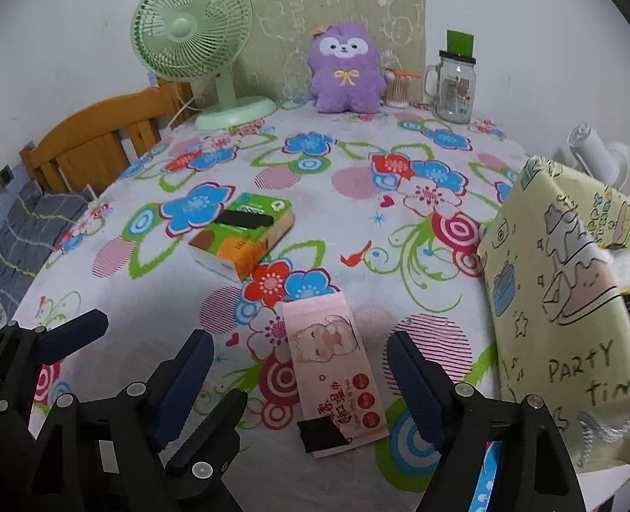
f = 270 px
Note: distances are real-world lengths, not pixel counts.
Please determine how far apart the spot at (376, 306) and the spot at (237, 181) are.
21.2 centimeters
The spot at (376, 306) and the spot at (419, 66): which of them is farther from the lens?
the spot at (419, 66)
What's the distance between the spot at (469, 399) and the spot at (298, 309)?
11.5 centimeters
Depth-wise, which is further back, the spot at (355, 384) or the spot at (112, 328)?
the spot at (112, 328)
